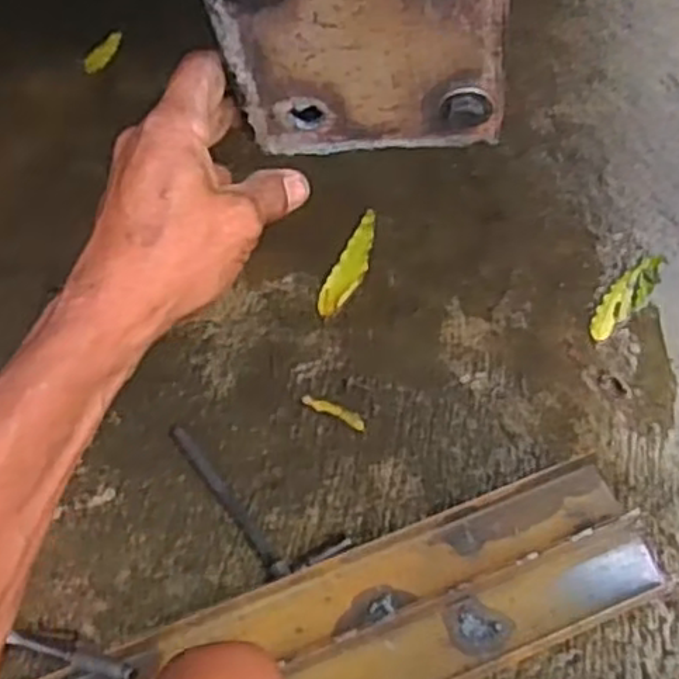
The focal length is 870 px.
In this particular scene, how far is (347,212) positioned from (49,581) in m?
0.586

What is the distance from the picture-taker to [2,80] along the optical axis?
4.255ft

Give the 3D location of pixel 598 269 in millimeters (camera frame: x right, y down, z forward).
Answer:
(329, -88, 1085)

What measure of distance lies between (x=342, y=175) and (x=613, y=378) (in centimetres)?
47.2

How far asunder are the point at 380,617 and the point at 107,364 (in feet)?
1.661

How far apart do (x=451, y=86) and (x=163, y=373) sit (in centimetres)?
68.9

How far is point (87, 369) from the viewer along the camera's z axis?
36.5 cm

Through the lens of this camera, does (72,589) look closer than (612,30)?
Yes

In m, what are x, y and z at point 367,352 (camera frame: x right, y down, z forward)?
(0.035, 0.016, 1.034)

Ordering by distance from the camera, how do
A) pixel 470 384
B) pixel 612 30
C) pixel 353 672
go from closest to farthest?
pixel 353 672
pixel 470 384
pixel 612 30

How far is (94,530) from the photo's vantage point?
906mm

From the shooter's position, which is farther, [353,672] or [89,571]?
[89,571]

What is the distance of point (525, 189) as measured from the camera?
3.872 feet

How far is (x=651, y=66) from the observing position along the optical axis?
1.336 metres

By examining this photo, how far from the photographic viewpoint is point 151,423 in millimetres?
986

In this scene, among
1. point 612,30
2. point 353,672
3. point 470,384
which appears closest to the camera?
point 353,672

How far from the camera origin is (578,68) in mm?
1336

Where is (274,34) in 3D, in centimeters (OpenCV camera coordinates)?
(-2.7, -13.2, 38.5)

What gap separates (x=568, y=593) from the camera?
81.0 centimetres

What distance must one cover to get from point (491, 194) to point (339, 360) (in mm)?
344

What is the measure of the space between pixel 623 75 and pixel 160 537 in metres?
0.963

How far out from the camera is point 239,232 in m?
0.398

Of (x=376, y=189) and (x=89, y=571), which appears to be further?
(x=376, y=189)
